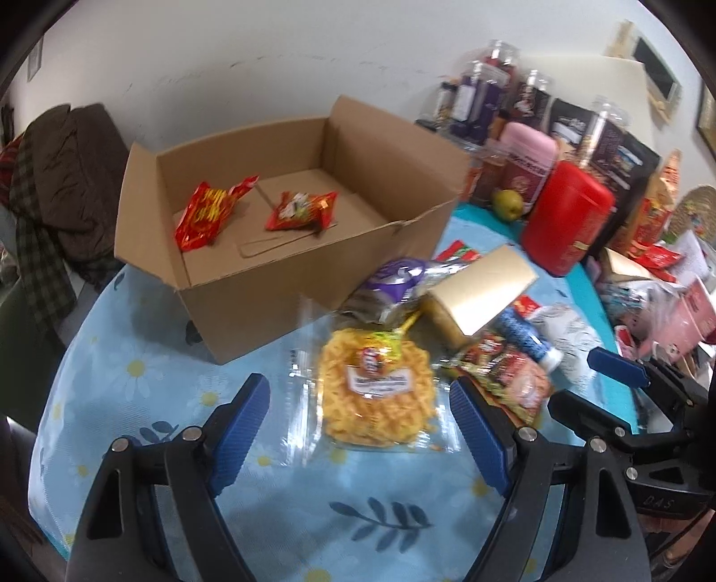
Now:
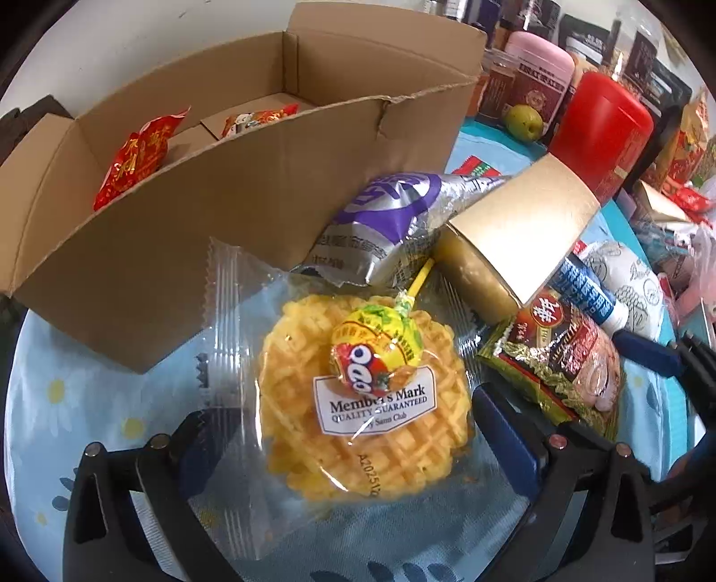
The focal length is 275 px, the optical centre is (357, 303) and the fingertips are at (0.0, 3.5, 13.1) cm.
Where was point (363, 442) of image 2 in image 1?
[370, 400]
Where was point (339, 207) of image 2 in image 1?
[365, 278]
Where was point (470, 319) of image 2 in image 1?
[440, 348]
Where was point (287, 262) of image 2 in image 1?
[331, 304]
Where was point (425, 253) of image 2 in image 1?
[414, 309]
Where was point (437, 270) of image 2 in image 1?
[422, 318]
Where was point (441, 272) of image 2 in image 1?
[424, 319]
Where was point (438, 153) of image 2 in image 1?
[428, 246]
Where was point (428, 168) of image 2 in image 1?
[421, 255]
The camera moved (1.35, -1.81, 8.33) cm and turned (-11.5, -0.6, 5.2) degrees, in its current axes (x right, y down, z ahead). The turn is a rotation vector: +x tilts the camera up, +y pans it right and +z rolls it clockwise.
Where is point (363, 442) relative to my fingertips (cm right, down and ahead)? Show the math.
Same point in image 1: (370, 400)
Lens distortion: small
Without the rotation = (370, 400) rotated by (11.5, 0.6, -5.2) degrees = (378, 340)
Parallax in y = 340 - 442 = -102 px
Pixels from centre = 340 - 303 = 37 px
Depth = (focal length * move down - pixels from centre * move ahead) / parallax = (275 * (-1.81) - 37 * 8.33) / (-102) = (-497.75 - 308.21) / (-102) = -805.96 / (-102) = 7.9 cm
Right of the camera ~ 0.2 cm
Down from the camera ~ 4.4 cm
Offset = (right, down, depth) - fingertips = (0.2, 4.4, 7.9) - (0.0, 3.5, 13.1) = (0.2, 0.9, -5.2) cm
Would the fingertips close on that exact spot? no
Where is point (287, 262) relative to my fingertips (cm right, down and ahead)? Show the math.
Same point in image 1: (331, 304)
Lens distortion: too large to triangulate
Depth ~ 12.6 cm
Right of the camera = (x - centre x) * depth / focal length = (287 - 357) * 12.6 / 275 = -3.2 cm
Down from the camera = (y - centre y) * depth / focal length = (262 - 303) * 12.6 / 275 = -1.9 cm
Offset = (right, down, depth) - fingertips = (-3.2, -1.9, 12.6) - (0.0, 3.5, 13.1) = (-3.2, -5.4, -0.5) cm
Would the fingertips close on that exact spot? no
